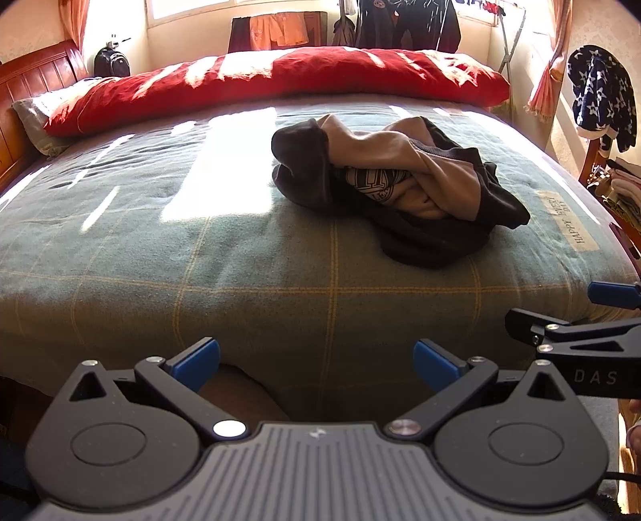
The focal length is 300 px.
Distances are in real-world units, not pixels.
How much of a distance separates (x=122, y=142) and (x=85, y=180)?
0.818 feet

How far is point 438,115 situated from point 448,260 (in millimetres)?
626

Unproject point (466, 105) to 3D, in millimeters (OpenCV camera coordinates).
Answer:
(529, -582, 841)

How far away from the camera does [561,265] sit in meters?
0.307

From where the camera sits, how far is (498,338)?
29.3 centimetres

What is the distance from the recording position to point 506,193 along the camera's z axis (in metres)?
0.288

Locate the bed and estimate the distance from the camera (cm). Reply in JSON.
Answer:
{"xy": [168, 257], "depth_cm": 31.7}

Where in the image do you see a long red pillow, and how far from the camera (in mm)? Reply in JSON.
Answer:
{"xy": [281, 80], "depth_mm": 780}

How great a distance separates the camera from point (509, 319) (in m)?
0.159

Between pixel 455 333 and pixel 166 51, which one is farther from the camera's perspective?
pixel 166 51

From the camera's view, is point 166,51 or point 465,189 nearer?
point 465,189

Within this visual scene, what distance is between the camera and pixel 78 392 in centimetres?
6.2

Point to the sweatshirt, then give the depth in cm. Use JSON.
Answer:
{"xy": [397, 188], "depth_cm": 31.2}

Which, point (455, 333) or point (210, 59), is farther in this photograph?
point (210, 59)

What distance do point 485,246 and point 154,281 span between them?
0.392 m

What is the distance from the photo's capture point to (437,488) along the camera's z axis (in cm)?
4.1

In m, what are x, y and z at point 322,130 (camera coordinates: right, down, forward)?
(0.006, -0.156, 0.309)

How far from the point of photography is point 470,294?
0.956 ft

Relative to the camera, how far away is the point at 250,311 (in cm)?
28.4

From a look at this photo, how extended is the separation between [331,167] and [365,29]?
5.320 feet
